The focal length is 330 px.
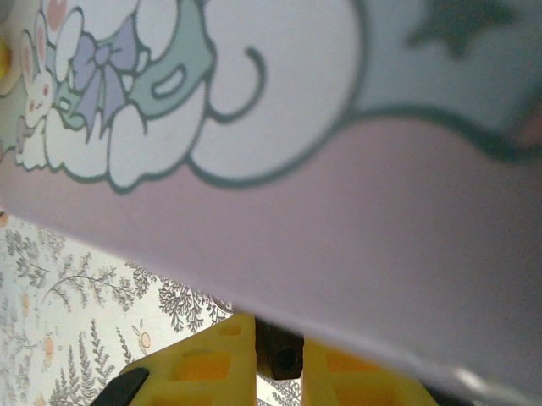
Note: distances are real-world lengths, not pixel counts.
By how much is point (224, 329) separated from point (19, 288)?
11.44 inches

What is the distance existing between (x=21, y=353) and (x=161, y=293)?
8.03 inches

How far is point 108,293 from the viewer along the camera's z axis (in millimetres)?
187

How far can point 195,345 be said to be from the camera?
72 mm

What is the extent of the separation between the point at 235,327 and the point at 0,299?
344 millimetres

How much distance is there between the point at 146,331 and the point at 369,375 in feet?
0.441

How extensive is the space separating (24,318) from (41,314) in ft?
0.122

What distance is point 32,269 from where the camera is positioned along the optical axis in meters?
0.262

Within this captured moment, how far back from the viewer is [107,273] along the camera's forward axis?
188mm

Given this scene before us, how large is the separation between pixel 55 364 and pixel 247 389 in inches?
9.38

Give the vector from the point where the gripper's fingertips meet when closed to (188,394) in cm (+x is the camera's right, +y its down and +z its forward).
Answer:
(-1.6, -0.1, -3.5)

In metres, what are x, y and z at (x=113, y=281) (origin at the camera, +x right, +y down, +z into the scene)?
(-0.089, 0.044, 0.184)

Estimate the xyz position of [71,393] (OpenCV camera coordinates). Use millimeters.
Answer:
(-129, 122, 209)

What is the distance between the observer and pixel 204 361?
0.228ft

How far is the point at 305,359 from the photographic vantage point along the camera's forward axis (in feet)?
0.215

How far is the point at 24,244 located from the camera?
27.6 cm

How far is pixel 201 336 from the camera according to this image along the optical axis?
2.98 inches

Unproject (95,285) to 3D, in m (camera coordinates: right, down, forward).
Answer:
(-0.107, 0.050, 0.197)

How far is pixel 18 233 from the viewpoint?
0.288 meters
